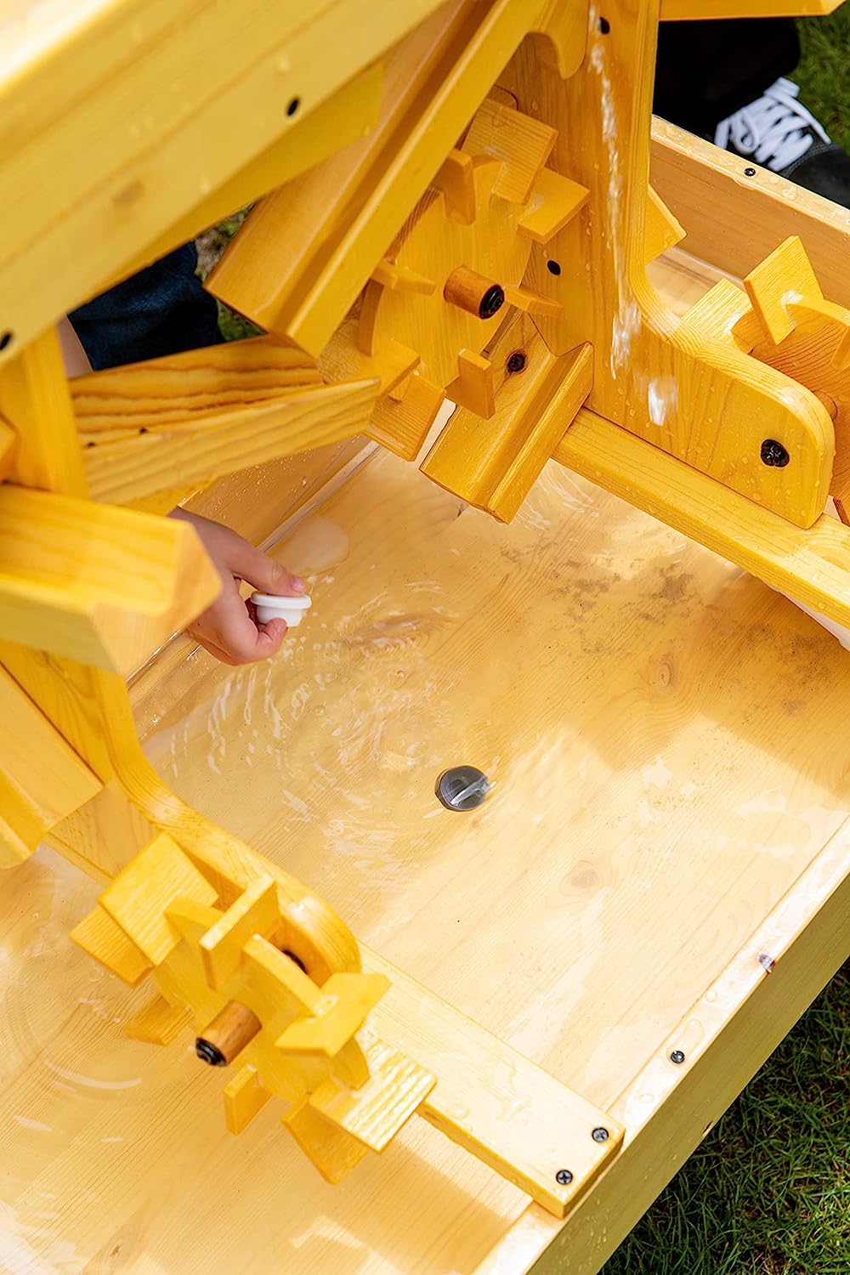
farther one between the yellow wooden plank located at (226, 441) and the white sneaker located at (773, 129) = the white sneaker
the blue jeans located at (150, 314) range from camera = 1.74 m
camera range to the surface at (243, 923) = 1.35 m
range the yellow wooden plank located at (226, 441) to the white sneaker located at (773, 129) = 1.07 m
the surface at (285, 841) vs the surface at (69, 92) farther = the surface at (285, 841)
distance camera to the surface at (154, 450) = 1.33 m
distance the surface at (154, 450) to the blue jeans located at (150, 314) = 0.44 m
